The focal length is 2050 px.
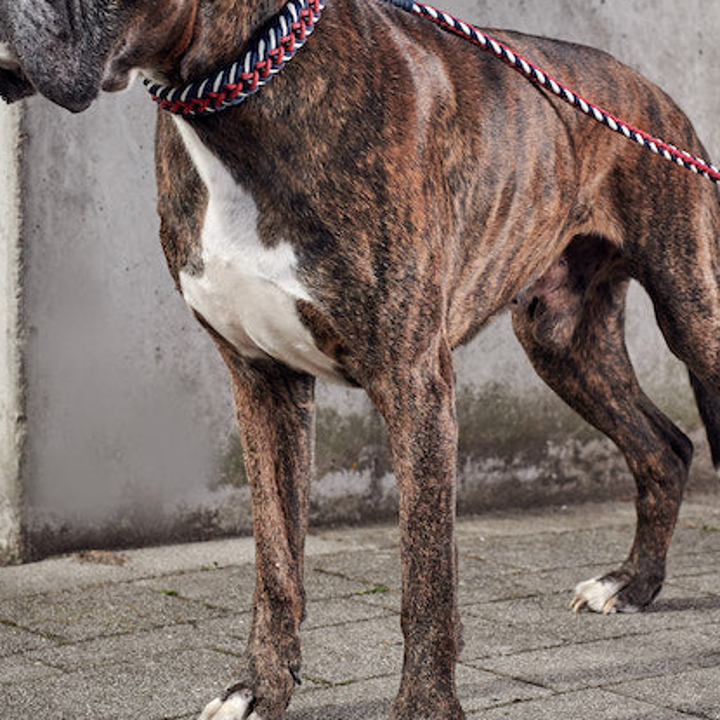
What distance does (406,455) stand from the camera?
4244 millimetres

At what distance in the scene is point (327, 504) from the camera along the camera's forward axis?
6698 mm

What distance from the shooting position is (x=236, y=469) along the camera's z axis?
653cm

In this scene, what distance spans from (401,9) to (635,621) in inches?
71.7

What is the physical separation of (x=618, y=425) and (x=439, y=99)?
149 cm

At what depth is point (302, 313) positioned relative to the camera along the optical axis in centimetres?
418

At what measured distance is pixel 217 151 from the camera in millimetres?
4146

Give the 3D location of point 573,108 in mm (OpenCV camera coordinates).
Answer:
(520, -612, 4966)

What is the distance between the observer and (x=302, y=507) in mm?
4625

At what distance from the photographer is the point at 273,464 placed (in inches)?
180

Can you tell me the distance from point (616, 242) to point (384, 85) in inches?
45.4

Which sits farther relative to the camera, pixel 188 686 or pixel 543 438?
pixel 543 438

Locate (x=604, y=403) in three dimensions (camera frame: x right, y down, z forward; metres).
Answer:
(0.67, 0.12, 5.64)

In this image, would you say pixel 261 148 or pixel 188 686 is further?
pixel 188 686

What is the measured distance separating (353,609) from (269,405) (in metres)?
1.19

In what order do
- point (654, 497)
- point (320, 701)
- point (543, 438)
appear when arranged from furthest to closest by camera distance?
point (543, 438) → point (654, 497) → point (320, 701)

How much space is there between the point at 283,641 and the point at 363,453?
7.30 ft

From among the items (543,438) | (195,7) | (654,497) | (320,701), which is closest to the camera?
(195,7)

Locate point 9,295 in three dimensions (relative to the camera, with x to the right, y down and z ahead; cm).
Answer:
(-104, -19, 609)

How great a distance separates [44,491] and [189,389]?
1.90 feet

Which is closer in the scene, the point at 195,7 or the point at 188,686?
the point at 195,7

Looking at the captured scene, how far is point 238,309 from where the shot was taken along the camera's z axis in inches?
167

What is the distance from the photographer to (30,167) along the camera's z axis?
6067mm
